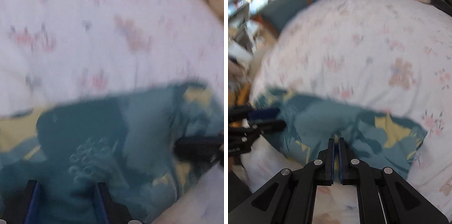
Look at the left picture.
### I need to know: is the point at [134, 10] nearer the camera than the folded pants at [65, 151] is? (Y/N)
N

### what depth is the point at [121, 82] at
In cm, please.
The distance from the camera to the point at [121, 82] is 21.6 centimetres.

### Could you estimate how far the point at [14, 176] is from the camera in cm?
The camera sees the point at [14, 176] at a depth of 11.0 centimetres.

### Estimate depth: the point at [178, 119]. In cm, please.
In camera coordinates, the point at [178, 119] has a depth of 19.3 centimetres.

